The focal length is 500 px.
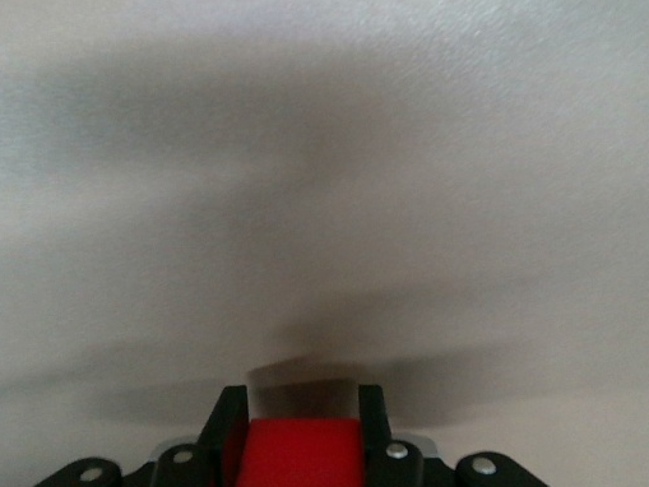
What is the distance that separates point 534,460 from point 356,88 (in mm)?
139

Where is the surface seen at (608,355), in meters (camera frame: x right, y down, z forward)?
(0.091, 0.036, 0.156)

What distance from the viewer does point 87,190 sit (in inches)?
5.63

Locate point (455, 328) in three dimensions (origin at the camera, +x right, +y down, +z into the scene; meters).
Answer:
(0.041, 0.026, 0.154)

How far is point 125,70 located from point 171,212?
0.132ft

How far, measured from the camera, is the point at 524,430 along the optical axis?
166 mm

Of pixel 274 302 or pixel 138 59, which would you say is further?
pixel 274 302

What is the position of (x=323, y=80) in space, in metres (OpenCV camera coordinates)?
(0.000, -0.043, 0.131)

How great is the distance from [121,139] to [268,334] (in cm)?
7.2

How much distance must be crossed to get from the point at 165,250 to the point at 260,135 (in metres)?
0.04

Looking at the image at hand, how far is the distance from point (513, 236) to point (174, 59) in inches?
4.21

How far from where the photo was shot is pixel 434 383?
161 mm

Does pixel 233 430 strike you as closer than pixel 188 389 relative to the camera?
Yes

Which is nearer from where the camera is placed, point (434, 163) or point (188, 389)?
point (434, 163)

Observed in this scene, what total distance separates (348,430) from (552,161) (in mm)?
97

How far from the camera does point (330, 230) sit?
0.14 meters

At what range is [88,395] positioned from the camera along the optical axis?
0.17m

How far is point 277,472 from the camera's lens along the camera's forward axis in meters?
0.13

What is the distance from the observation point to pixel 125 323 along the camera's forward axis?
6.18 inches

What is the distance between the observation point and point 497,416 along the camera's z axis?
16.4cm

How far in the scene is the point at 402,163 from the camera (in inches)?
5.41
